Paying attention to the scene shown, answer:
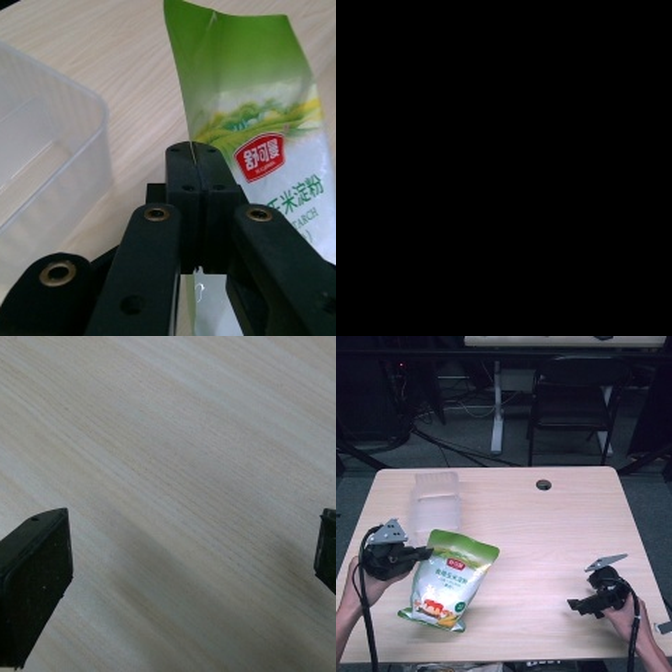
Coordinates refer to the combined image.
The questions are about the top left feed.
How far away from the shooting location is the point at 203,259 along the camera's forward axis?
90 mm

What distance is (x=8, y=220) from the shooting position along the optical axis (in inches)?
6.73

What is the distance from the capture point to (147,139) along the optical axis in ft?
1.019

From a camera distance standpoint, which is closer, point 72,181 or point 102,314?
point 102,314

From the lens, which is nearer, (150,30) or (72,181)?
(72,181)

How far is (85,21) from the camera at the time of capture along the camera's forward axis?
41.8 cm

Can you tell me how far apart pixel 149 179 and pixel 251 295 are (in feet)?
0.711

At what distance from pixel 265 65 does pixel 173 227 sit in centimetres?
10.6

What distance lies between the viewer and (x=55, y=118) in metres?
0.285

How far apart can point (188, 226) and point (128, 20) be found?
1.318 feet

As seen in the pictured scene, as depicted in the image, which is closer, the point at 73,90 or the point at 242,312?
the point at 242,312

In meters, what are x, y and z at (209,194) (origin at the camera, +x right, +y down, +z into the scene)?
(0.011, 0.007, 0.084)

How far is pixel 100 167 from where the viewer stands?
23.3 centimetres

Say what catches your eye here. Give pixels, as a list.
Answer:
- bag [254, 132]

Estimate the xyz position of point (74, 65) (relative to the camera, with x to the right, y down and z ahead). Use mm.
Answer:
(-113, -126, 370)

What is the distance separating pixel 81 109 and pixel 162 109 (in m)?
0.108

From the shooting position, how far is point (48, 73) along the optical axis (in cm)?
23.6

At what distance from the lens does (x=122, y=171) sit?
0.955 feet
